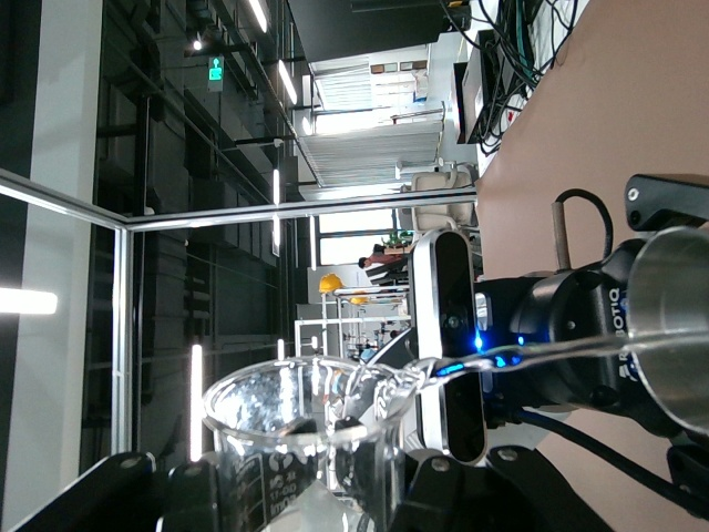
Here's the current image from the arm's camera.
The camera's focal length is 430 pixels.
> From where this photo was taken, how far away is the spot at (636, 32)? No need to be exact. Reply in plain English.
The camera is separated from the spot at (636, 32) by 18 inches.
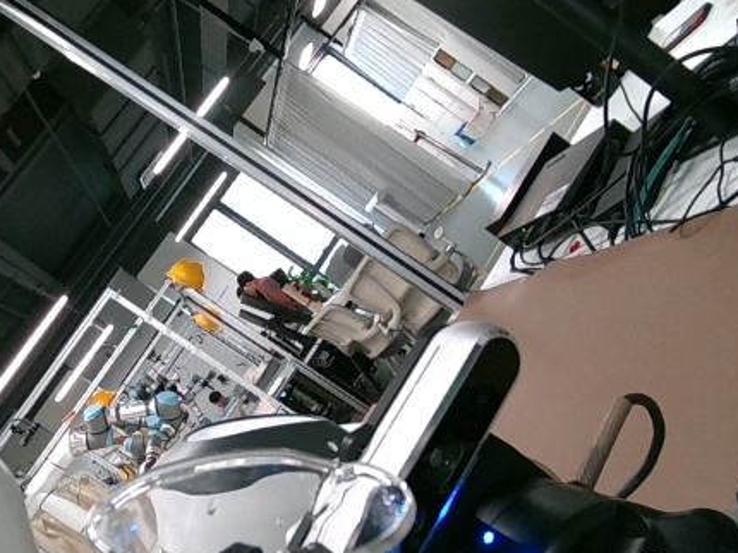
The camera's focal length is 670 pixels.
> From where this photo was taken, how far away is the spot at (622, 206)? No need to be exact. Reply in plain English.
The camera is separated from the spot at (622, 206) by 36 inches.
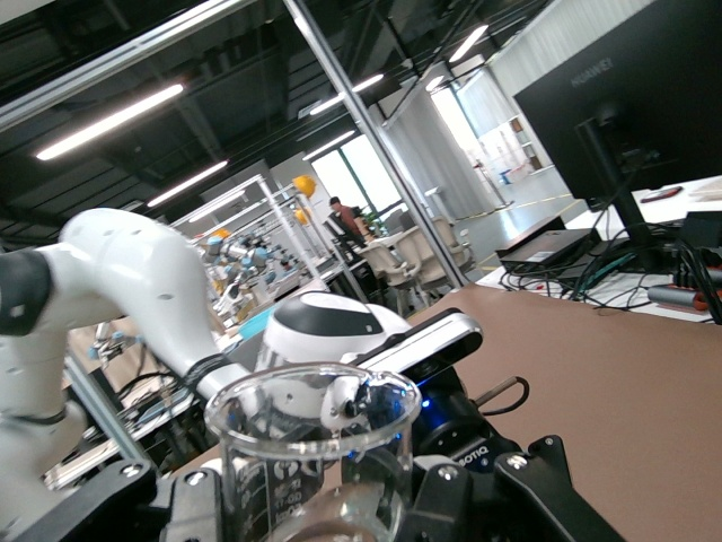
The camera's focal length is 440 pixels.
> From where this photo was taken, how far away is the spot at (305, 454)? No need to be exact. Reply in plain English.
The camera is separated from the spot at (305, 454) by 4 inches.
